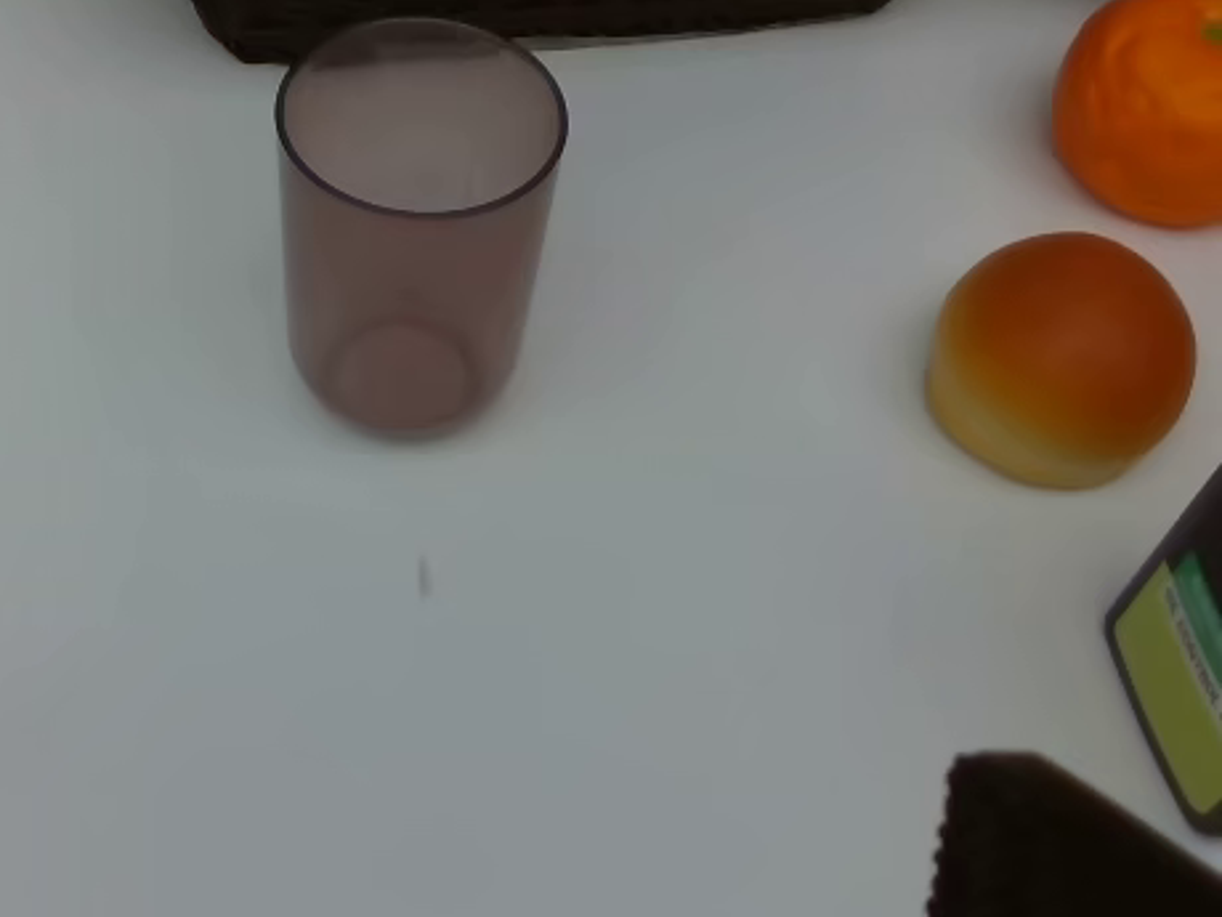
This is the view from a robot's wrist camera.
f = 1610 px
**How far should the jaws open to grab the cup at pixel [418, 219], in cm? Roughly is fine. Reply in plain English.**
Measured across, the cup at pixel [418, 219] comes to 6 centimeters.

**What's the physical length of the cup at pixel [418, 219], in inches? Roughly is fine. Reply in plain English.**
Tip to tip, the cup at pixel [418, 219] measures about 4 inches.

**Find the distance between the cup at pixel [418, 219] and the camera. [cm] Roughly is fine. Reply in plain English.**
The cup at pixel [418, 219] appears at a camera distance of 35 centimeters.

